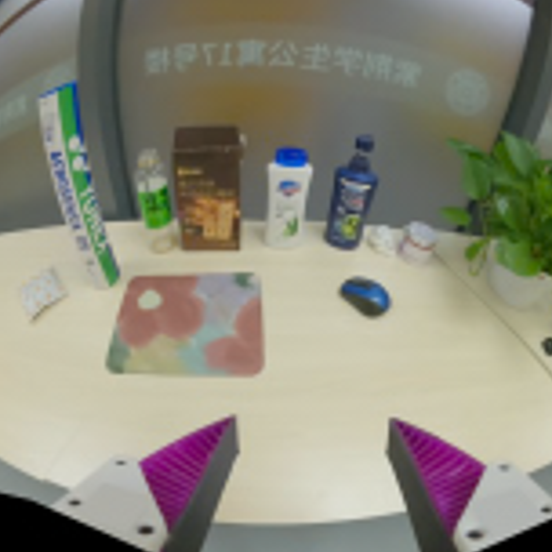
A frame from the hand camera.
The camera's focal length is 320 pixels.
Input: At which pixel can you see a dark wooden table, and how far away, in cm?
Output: no dark wooden table in view
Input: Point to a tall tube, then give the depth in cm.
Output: (59,165), 36.1 centimeters
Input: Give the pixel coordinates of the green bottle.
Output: (154,194)
